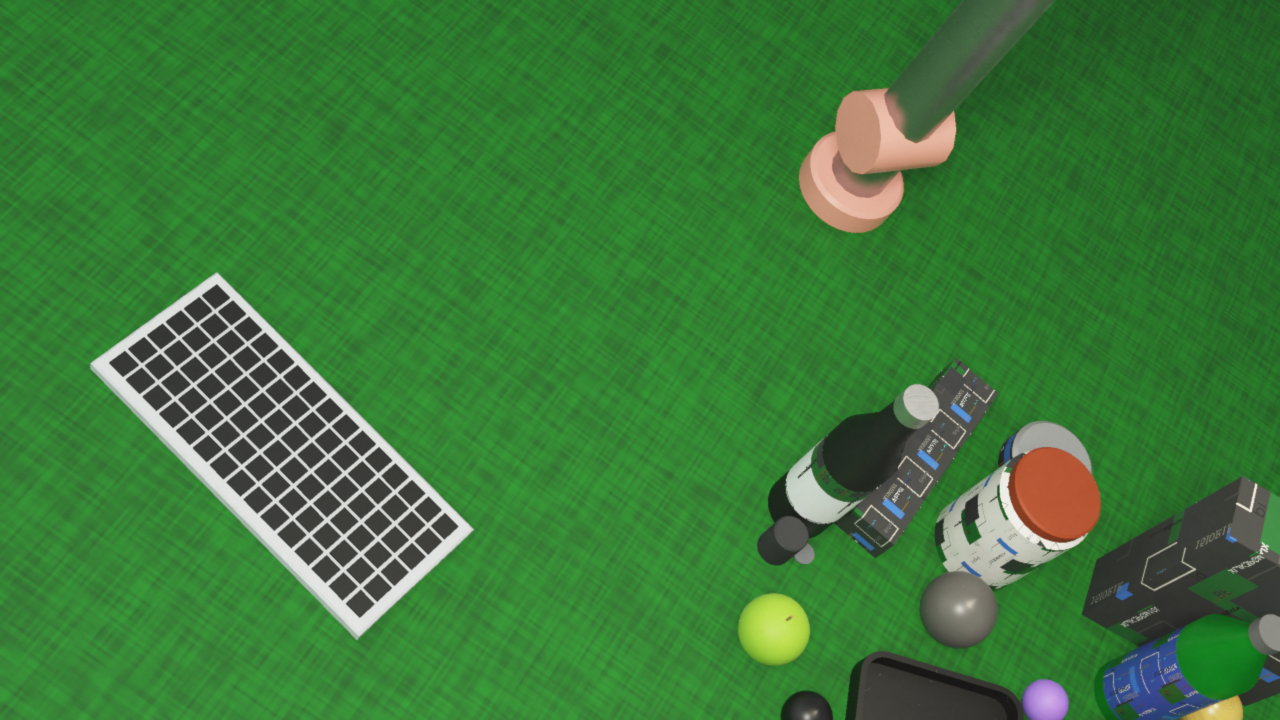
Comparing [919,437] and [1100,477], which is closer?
[919,437]

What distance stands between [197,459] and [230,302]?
0.140 m

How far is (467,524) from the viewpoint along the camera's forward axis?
1.306 m

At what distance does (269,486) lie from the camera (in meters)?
1.262

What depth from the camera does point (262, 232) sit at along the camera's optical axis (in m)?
1.374

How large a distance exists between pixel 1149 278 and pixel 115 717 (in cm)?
110.6

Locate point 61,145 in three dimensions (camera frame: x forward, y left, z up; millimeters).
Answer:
(1348, 484, 179)

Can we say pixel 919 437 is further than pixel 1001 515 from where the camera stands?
Yes

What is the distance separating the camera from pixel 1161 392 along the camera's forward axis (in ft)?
5.333

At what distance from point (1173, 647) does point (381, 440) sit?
2.236 feet

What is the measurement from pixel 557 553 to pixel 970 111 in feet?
2.302

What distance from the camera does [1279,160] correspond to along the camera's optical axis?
72.14 inches

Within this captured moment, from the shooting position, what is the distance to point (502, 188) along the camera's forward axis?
4.833ft

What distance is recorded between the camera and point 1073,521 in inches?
52.93

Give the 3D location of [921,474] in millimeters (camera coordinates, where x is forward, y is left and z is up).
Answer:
(1441, -252, -102)

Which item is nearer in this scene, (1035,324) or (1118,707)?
(1118,707)

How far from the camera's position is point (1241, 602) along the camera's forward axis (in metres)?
1.362
